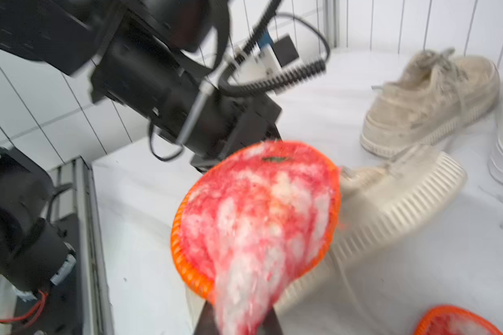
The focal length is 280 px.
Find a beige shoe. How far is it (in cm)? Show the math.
Pixel: (444, 91)
Edge pixels: (406, 67), (445, 136)
Size in pixels = sqrt((445 - 406)^2 + (136 - 67)^2) = 79 px
Actual size: about 10.6 cm
Depth = focal length * actual size / size in pixels = 280 * 10.6 / 79 = 37.6 cm
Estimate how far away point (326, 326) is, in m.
0.240
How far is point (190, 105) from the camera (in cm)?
22.0
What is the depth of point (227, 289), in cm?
7.7
